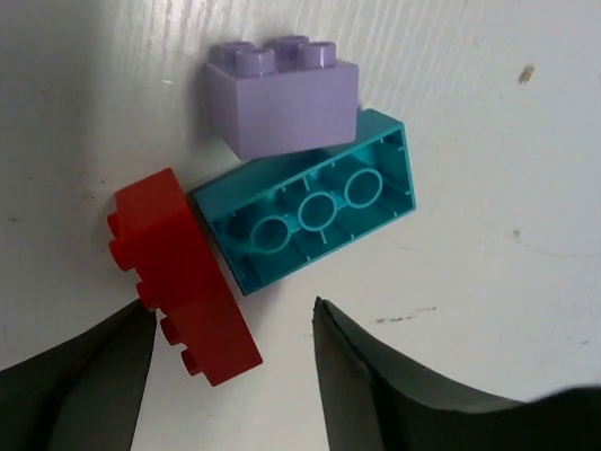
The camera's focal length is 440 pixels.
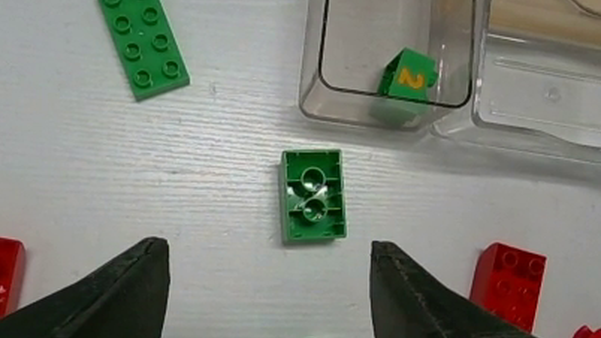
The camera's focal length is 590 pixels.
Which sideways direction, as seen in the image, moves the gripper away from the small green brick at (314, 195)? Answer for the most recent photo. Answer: left
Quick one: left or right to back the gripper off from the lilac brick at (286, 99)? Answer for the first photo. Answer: left
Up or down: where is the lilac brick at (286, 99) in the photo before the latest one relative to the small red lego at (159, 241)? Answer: up
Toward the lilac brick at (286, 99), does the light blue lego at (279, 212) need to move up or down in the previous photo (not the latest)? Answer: up
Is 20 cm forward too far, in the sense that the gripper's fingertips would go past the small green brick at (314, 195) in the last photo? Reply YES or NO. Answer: YES
